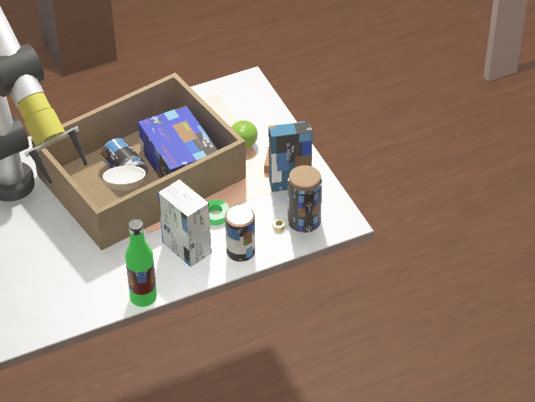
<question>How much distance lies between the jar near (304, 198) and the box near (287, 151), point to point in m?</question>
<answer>Roughly 0.15 m.</answer>
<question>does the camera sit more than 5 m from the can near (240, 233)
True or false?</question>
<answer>False.</answer>
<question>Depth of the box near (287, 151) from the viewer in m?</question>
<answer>Roughly 3.34 m.</answer>
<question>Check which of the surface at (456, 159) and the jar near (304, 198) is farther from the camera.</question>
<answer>The surface at (456, 159).</answer>
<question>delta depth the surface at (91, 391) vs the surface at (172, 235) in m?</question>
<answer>Roughly 0.79 m.</answer>
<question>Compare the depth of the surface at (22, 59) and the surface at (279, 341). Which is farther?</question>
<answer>The surface at (279, 341).</answer>
